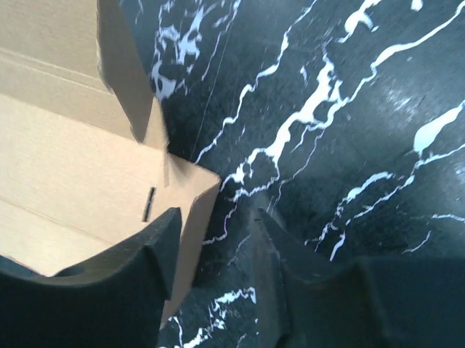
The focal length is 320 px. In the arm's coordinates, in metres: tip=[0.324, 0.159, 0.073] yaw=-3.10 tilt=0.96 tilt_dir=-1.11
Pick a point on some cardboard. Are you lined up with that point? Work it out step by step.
Cardboard: pixel (44, 127)
Spot straight below the gripper: (262, 202)
Offset right in the image ≈ -0.181 m
Offset up in the image ≈ 0.057 m
Image right, in the arm's axes = (cos(yaw), sin(yaw)) = (cos(-3.10), sin(-3.10)) = (-0.999, -0.042)
Image up, in the arm's axes = (-sin(yaw), cos(yaw)) = (0.042, -0.999)
Move = offset right × image right + offset up × image up = -0.181 × (-0.999, -0.042) + 0.057 × (0.042, -0.999) = (0.183, -0.049) m
New position = tip + move = (0.324, 0.159) + (0.183, -0.049) = (0.507, 0.110) m
Distance to move = √(0.183² + (-0.049)²) = 0.189 m
Lined up (within 0.02 m)? 0.189 ≥ 0.02, so no
